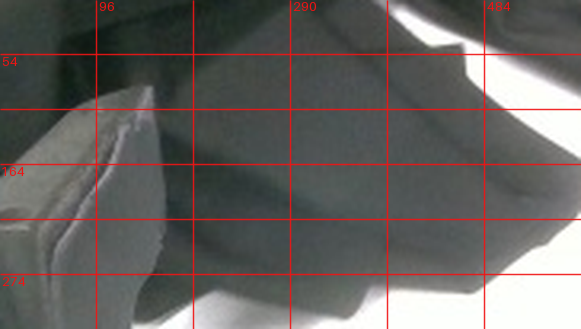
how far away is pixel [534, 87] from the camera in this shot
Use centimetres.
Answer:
18 cm
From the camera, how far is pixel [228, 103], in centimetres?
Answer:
16 cm
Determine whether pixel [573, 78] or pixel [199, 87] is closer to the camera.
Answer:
pixel [199, 87]
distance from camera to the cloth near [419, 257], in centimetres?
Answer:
16 cm
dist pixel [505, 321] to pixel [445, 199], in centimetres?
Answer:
3 cm
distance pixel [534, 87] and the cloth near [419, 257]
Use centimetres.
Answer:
6 cm
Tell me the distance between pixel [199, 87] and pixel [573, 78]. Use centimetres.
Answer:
10 cm
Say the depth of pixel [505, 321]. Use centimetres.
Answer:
15 cm
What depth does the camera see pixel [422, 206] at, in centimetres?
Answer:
16 cm
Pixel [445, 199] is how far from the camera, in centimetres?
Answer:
16 cm
